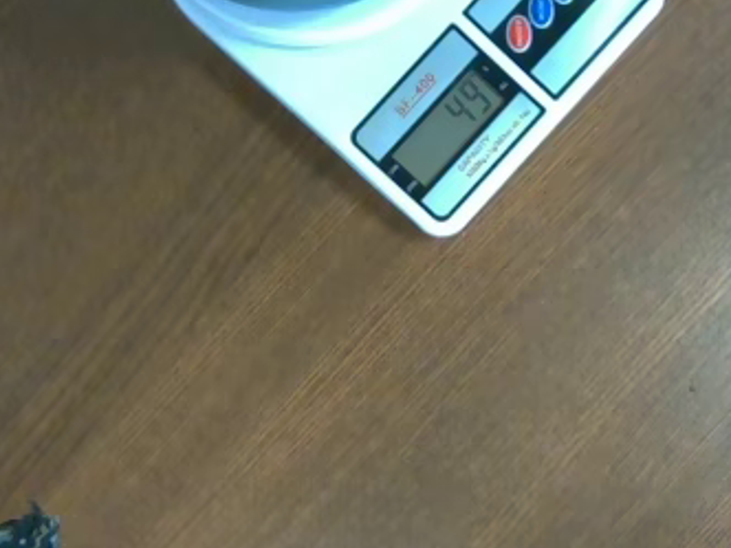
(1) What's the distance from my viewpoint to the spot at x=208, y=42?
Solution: approx. 13.7 inches
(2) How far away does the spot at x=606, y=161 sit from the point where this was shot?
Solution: approx. 12.7 inches
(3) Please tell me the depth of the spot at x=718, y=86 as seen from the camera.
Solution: approx. 12.7 inches
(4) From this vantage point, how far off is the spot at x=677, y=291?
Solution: approx. 12.3 inches
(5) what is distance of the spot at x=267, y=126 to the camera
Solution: approx. 13.3 inches
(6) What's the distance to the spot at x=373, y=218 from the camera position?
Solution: approx. 13.0 inches
